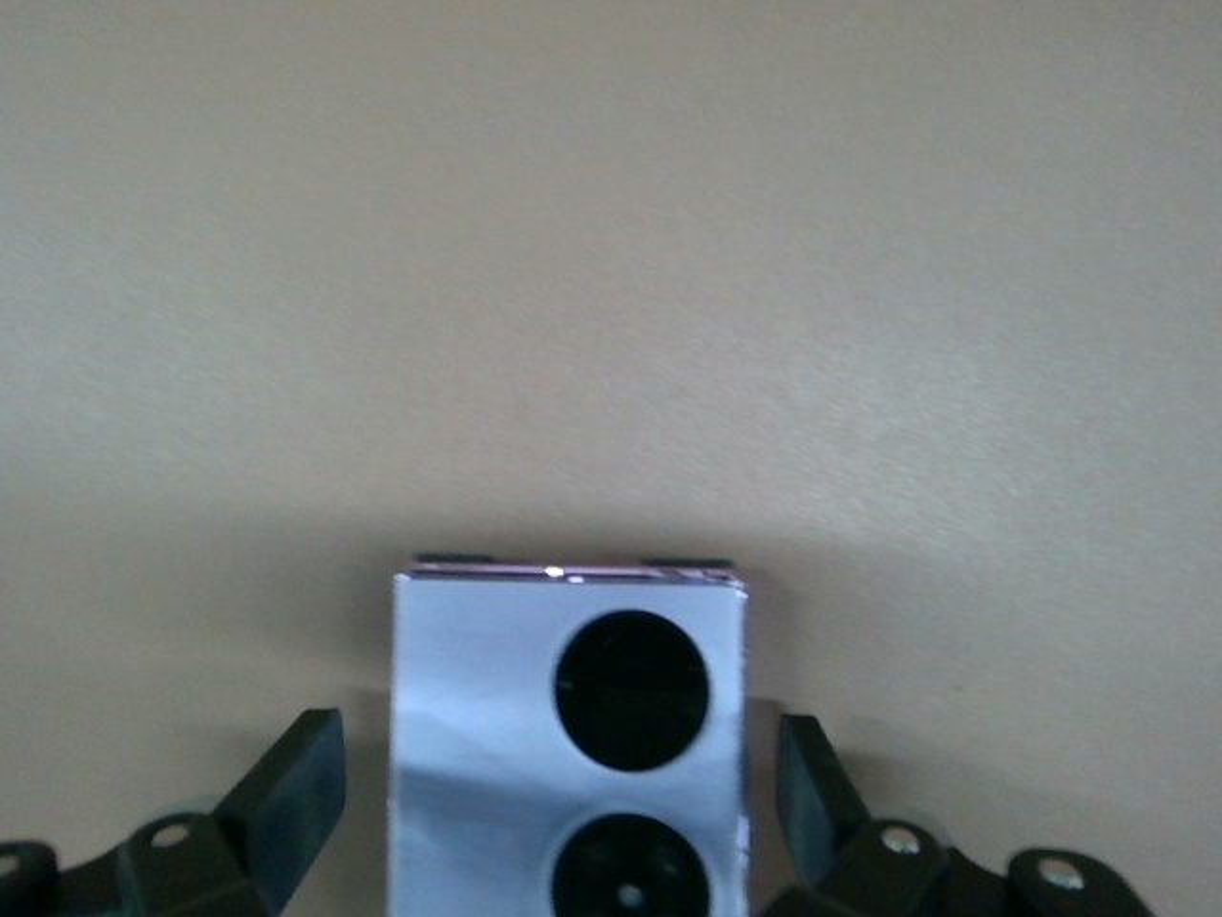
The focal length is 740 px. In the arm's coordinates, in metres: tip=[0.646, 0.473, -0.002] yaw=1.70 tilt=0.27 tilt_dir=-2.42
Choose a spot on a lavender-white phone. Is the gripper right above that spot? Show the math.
Lavender-white phone: at (564, 736)
Spot straight below the gripper: (567, 730)
Offset right in the picture ~ 0.003 m
Offset up in the picture ~ 0.004 m
Picture right, in the arm's axes = (cos(yaw), sin(yaw)) = (cos(1.70), sin(1.70)) = (-0.129, 0.992)
Picture up, in the arm's axes = (-sin(yaw), cos(yaw)) = (-0.992, -0.129)
Move = offset right * picture right + offset up * picture up = 0.003 * (-0.129, 0.992) + 0.004 * (-0.992, -0.129) = (-0.004, 0.002) m
Target = tip + move = (0.646, 0.473) + (-0.004, 0.002) = (0.642, 0.475) m
Length of the move = sqrt((-0.004)**2 + 0.002**2) = 0.004 m
Lined up (within 0.02 m)? 0.004 < 0.02, so yes
